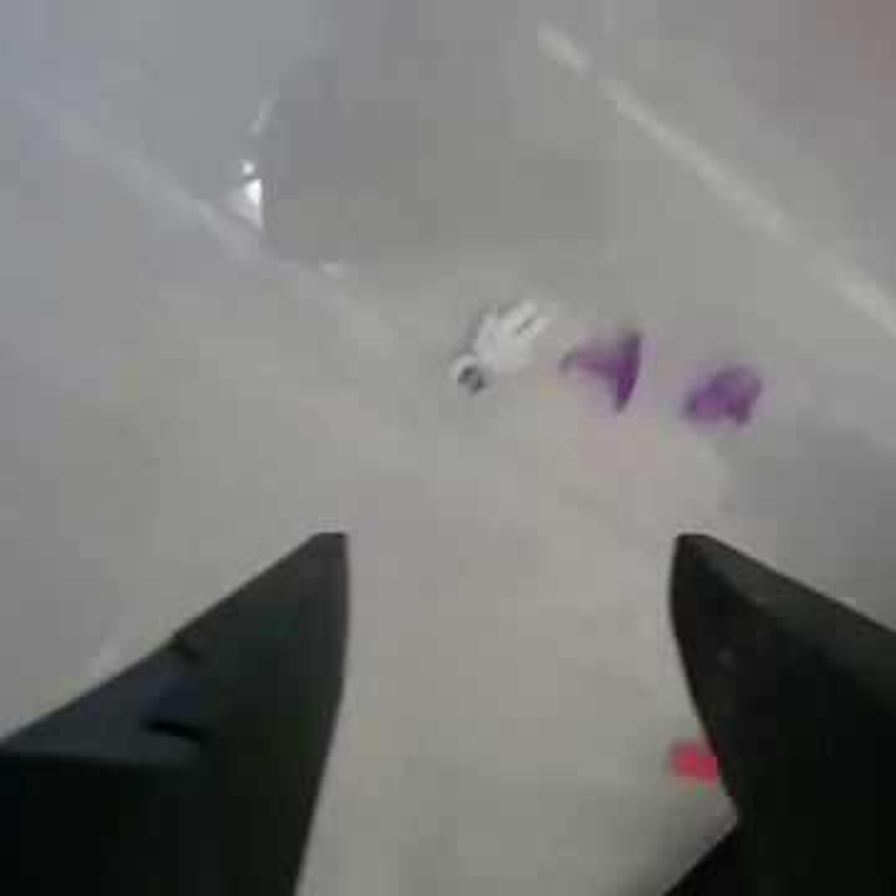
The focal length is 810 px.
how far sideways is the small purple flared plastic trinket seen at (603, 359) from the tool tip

It's 3.5 centimetres right.

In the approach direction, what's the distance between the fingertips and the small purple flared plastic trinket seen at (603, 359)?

I'd say 14.3 centimetres.

